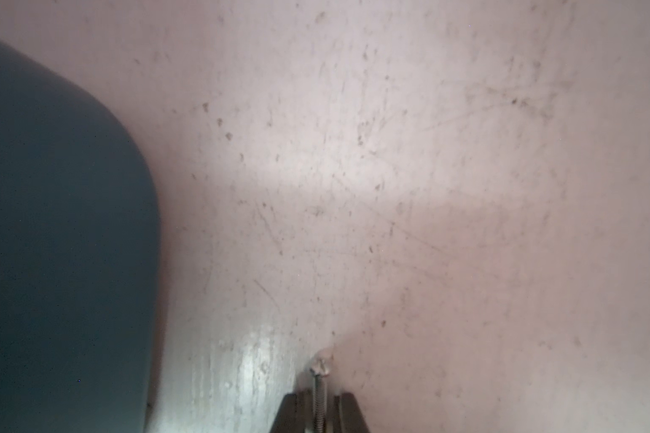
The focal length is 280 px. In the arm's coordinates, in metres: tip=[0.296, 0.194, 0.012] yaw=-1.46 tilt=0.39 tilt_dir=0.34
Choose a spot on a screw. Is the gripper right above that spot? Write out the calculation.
Screw: pixel (319, 371)
Spot straight below the gripper: (327, 411)
Error right in the picture ≈ -0.003 m
Error up in the picture ≈ 0.013 m
Picture right, in the arm's axes = (cos(yaw), sin(yaw)) = (cos(-1.46), sin(-1.46)) = (0.111, -0.994)
Picture up, in the arm's axes = (-sin(yaw), cos(yaw)) = (0.994, 0.111)
Move = error right × picture right + error up × picture up = -0.003 × (0.111, -0.994) + 0.013 × (0.994, 0.111) = (0.013, 0.004) m
Target = tip + move = (0.296, 0.194) + (0.013, 0.004) = (0.309, 0.198) m
Distance to move = √(0.013² + 0.004²) = 0.014 m
Lined up (within 0.02 m)? 0.014 < 0.02, so yes
